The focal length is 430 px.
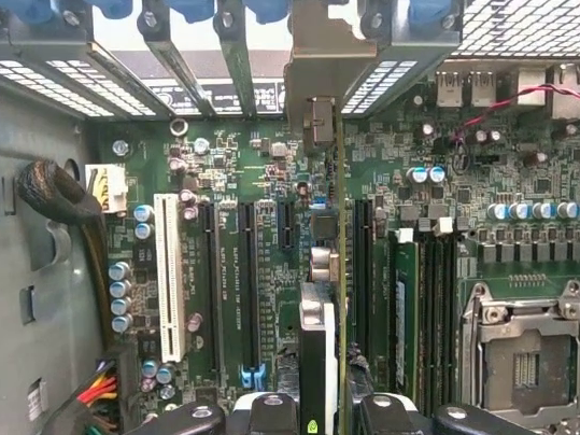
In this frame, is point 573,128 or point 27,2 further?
point 573,128

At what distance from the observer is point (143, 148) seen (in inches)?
8.80

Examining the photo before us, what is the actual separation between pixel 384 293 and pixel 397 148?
0.260 ft

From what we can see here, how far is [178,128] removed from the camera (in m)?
0.22

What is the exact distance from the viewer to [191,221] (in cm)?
22.5

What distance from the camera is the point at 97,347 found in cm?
22.0

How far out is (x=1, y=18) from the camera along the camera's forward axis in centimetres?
11.3

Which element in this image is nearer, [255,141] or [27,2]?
[27,2]

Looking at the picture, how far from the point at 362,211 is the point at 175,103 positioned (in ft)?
0.34

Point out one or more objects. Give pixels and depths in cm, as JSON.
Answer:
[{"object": "gpu", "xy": [319, 351], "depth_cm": 12.2}, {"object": "empty CPU socket", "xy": [527, 367], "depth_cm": 23.5}, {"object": "motherboard", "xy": [278, 180], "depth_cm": 22.6}]

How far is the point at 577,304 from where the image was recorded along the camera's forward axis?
0.23m

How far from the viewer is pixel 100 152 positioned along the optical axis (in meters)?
0.22

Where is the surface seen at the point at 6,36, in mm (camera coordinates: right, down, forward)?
(-75, -48, 115)

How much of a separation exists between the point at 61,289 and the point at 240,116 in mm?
119

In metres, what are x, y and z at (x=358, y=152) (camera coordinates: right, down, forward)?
(0.037, -0.035, 0.229)

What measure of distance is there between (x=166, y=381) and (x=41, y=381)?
0.209ft

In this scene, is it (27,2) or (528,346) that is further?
(528,346)

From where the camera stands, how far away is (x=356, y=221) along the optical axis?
221mm
